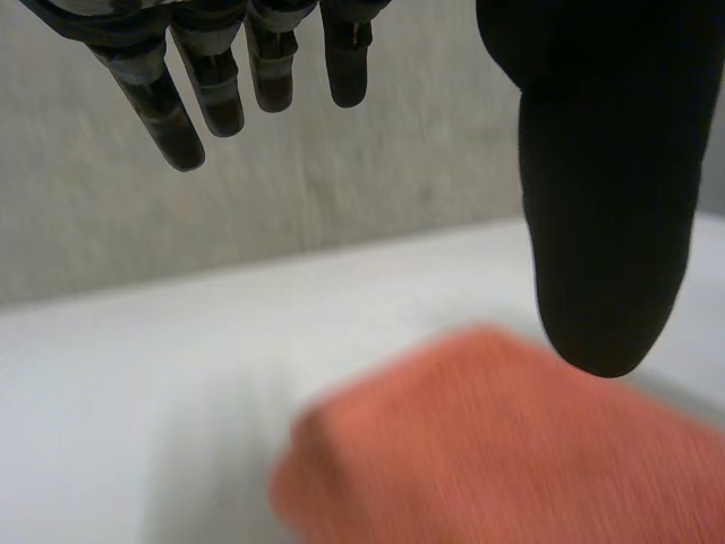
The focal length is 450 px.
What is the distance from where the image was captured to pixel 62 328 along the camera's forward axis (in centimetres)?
52.5

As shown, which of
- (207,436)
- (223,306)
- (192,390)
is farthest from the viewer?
(223,306)

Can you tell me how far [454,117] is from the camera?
72.8 centimetres

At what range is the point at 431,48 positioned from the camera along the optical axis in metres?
0.681

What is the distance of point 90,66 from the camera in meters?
0.547

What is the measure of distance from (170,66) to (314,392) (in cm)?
47.4

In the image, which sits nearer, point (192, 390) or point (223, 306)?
point (192, 390)

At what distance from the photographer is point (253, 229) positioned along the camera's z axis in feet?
2.212

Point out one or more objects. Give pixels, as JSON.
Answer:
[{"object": "cloth", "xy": [510, 455]}]

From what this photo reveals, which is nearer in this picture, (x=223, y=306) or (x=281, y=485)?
(x=281, y=485)

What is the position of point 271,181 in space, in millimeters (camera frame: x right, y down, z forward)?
(-138, -140, 662)

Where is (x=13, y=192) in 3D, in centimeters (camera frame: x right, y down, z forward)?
(-44.6, -10.6, 56.0)

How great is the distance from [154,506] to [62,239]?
0.475 meters

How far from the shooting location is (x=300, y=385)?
0.371m

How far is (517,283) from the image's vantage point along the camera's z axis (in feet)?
1.791

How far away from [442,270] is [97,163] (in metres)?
0.480

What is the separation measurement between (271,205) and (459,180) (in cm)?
32.4

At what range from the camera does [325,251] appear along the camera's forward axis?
0.725m
